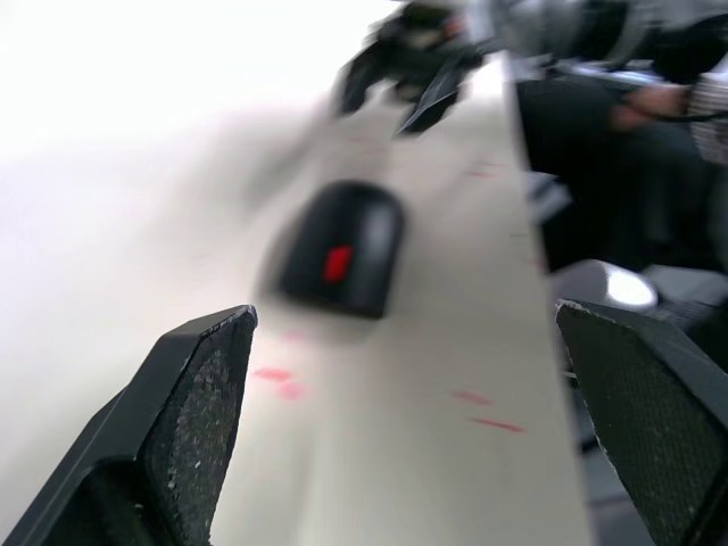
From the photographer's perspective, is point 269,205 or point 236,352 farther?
point 269,205

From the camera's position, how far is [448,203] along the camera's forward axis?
0.308m

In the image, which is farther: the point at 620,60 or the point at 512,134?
the point at 512,134

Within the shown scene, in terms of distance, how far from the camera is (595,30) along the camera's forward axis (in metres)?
0.301

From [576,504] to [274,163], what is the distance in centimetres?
25.7

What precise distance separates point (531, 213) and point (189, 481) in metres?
0.300

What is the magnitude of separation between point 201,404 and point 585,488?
6.70 inches

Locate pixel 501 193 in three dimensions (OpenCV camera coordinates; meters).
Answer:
(0.101, -0.057, 0.329)

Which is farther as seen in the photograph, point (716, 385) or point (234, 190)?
point (234, 190)

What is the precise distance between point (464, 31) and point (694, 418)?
27.5 cm

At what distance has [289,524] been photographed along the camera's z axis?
0.494 feet

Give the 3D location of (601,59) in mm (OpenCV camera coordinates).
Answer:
(172, -154, 319)

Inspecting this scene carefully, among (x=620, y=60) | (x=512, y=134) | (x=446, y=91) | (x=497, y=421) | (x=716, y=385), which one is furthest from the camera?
(x=512, y=134)

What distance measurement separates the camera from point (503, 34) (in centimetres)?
28.6

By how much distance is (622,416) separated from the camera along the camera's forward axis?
0.077 metres

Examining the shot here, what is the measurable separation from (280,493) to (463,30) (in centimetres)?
27.4

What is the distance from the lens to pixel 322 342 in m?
0.208

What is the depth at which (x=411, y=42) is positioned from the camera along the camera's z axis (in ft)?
0.918

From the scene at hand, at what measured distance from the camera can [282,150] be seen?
319 mm

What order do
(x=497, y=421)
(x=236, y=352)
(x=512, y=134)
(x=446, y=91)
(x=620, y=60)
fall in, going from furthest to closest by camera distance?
1. (x=512, y=134)
2. (x=620, y=60)
3. (x=446, y=91)
4. (x=497, y=421)
5. (x=236, y=352)

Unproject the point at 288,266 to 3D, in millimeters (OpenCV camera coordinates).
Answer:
(-39, -3, 234)

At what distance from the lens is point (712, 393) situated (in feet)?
0.203
